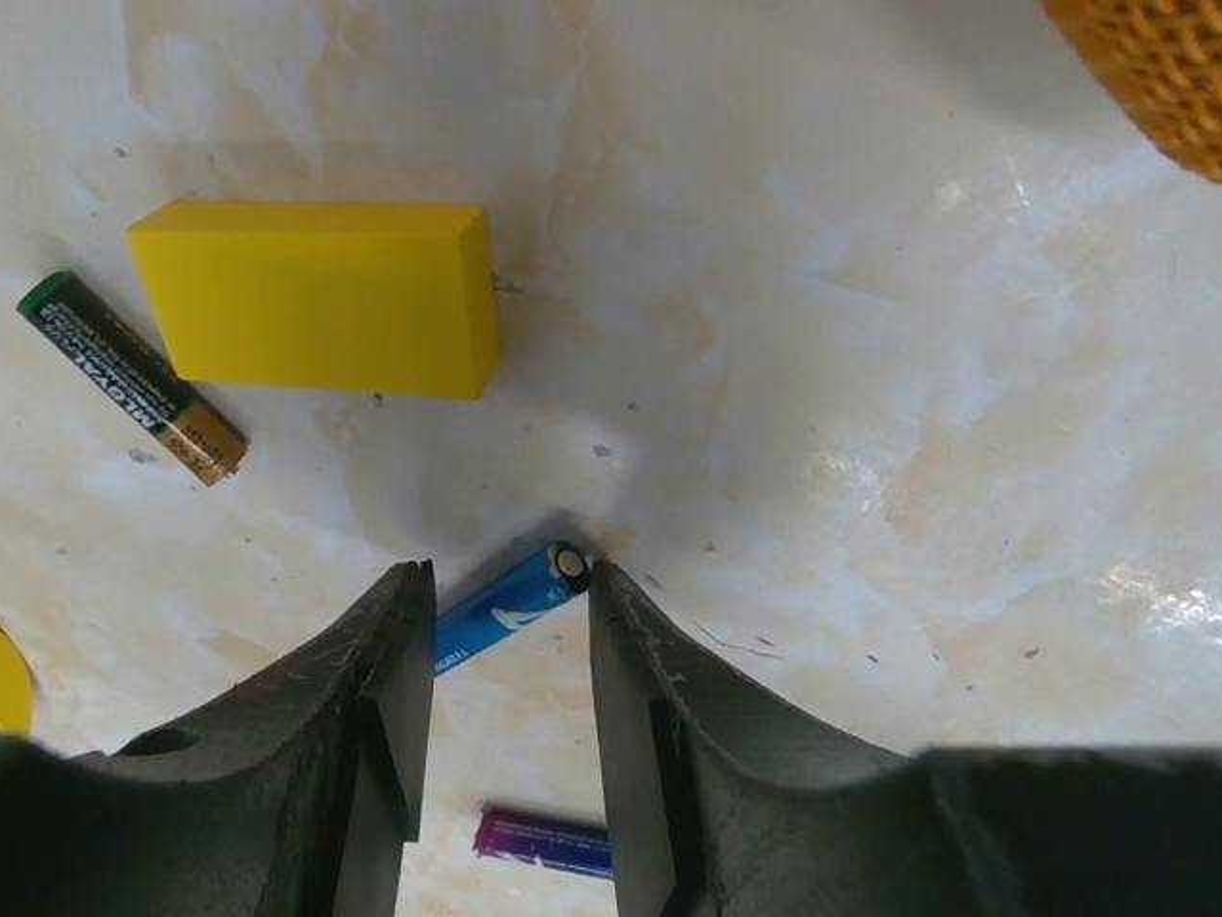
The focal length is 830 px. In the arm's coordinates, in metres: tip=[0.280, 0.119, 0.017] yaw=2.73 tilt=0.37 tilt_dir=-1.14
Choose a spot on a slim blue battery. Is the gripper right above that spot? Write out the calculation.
Slim blue battery: pixel (548, 577)
Where the gripper would land: (510, 570)
Gap right in the image ≈ 0.008 m
Gap up in the image ≈ 0.001 m
Image right, in the arm's axes = (cos(yaw), sin(yaw)) = (cos(2.73), sin(2.73)) = (-0.916, 0.400)
Image up, in the arm's axes = (-sin(yaw), cos(yaw)) = (-0.400, -0.916)
Move = gap right * image right + gap up * image up = 0.008 * (-0.916, 0.400) + 0.001 * (-0.400, -0.916) = (-0.008, 0.002) m
New position = tip + move = (0.280, 0.119) + (-0.008, 0.002) = (0.272, 0.121) m
Distance to move = sqrt((-0.008)^2 + 0.002^2) = 0.008 m
Lined up (within 0.02 m)? 0.008 < 0.02, so yes
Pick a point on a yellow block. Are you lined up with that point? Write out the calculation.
Yellow block: pixel (312, 295)
Where the gripper would land: (510, 570)
Gap right in the image ≈ -0.024 m
Gap up in the image ≈ 0.056 m
Image right, in the arm's axes = (cos(yaw), sin(yaw)) = (cos(2.73), sin(2.73)) = (-0.916, 0.400)
Image up, in the arm's axes = (-sin(yaw), cos(yaw)) = (-0.400, -0.916)
Move = gap right * image right + gap up * image up = -0.024 * (-0.916, 0.400) + 0.056 * (-0.400, -0.916) = (0.000, -0.061) m
New position = tip + move = (0.280, 0.119) + (0.000, -0.061) = (0.280, 0.058) m
Distance to move = sqrt(0.000^2 + (-0.061)^2) = 0.061 m
Lined up (within 0.02 m)? 0.061 >= 0.02, so no
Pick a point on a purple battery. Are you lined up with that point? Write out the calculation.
Purple battery: pixel (526, 839)
Where the gripper would land: (510, 570)
Gap right in the image ≈ 0.005 m
Gap up in the image ≈ -0.086 m
Image right, in the arm's axes = (cos(yaw), sin(yaw)) = (cos(2.73), sin(2.73)) = (-0.916, 0.400)
Image up, in the arm's axes = (-sin(yaw), cos(yaw)) = (-0.400, -0.916)
Move = gap right * image right + gap up * image up = 0.005 * (-0.916, 0.400) + (-0.086) * (-0.400, -0.916) = (0.030, 0.081) m
New position = tip + move = (0.280, 0.119) + (0.030, 0.081) = (0.310, 0.200) m
Distance to move = sqrt(0.030^2 + 0.081^2) = 0.086 m
Lined up (within 0.02 m)? 0.086 >= 0.02, so no
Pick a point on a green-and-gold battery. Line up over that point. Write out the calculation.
Green-and-gold battery: pixel (65, 310)
Where the gripper would land: (510, 570)
Gap right in the image ≈ -0.072 m
Gap up in the image ≈ 0.046 m
Image right, in the arm's axes = (cos(yaw), sin(yaw)) = (cos(2.73), sin(2.73)) = (-0.916, 0.400)
Image up, in the arm's axes = (-sin(yaw), cos(yaw)) = (-0.400, -0.916)
Move = gap right * image right + gap up * image up = -0.072 * (-0.916, 0.400) + 0.046 * (-0.400, -0.916) = (0.048, -0.071) m
New position = tip + move = (0.280, 0.119) + (0.048, -0.071) = (0.328, 0.048) m
Distance to move = sqrt(0.048^2 + (-0.071)^2) = 0.086 m
Lined up before the move (within 0.02 m)? 0.086 >= 0.02, so no
